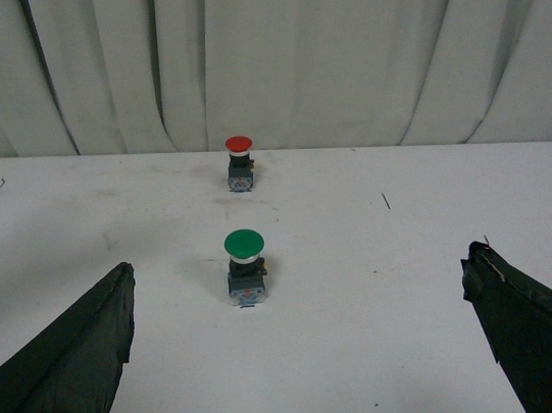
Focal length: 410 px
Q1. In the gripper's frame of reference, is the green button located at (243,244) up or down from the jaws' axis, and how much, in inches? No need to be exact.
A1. down by 7 in

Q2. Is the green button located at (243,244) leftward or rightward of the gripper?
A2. left

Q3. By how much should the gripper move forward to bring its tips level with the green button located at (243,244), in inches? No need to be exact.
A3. 9 in

